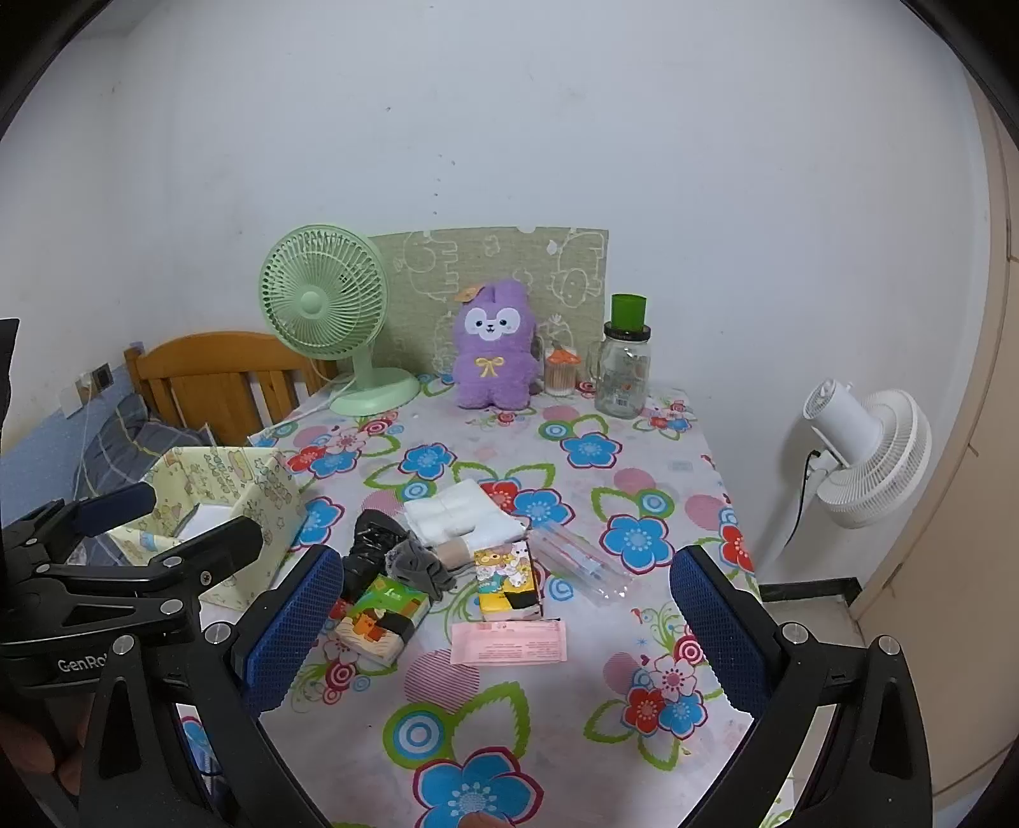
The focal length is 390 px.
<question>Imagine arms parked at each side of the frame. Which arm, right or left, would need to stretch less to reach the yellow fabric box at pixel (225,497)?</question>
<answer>left</answer>
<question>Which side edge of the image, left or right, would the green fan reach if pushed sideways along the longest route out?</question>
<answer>right</answer>
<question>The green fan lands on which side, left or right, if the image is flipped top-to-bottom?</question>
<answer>left</answer>
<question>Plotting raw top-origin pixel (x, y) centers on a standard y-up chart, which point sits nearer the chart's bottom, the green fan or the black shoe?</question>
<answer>the green fan</answer>
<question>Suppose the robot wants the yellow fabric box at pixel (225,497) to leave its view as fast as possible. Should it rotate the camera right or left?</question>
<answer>right</answer>
